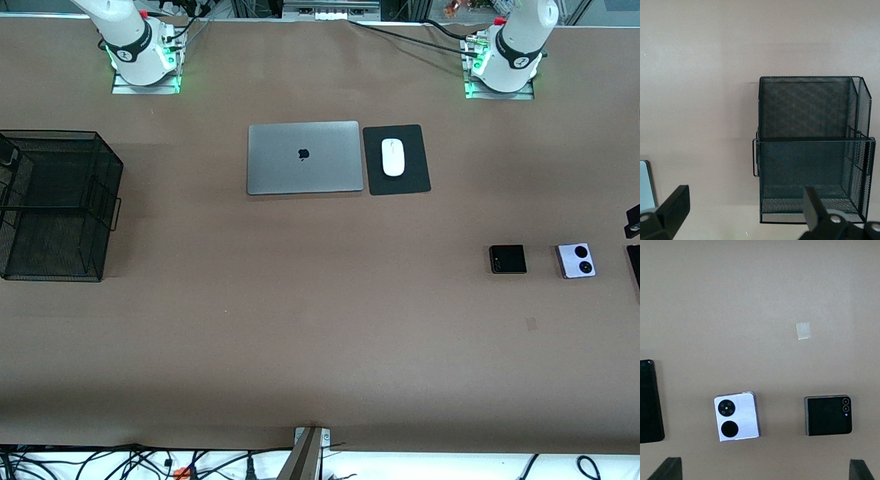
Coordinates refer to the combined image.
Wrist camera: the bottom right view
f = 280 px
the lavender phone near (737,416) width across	7.5 centimeters
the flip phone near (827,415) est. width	8.4 centimeters
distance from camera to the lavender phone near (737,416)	51.8 centimeters
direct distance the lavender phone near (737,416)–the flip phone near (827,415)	16.5 centimeters
